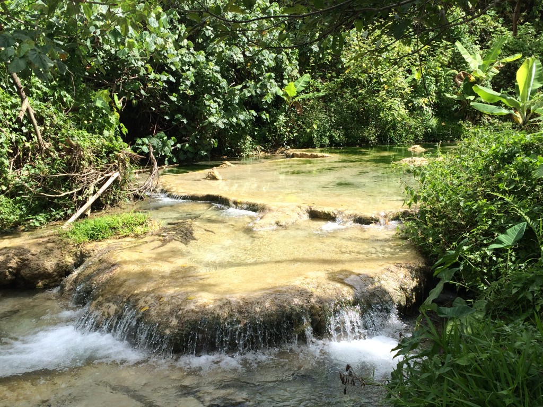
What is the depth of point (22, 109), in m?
7.379
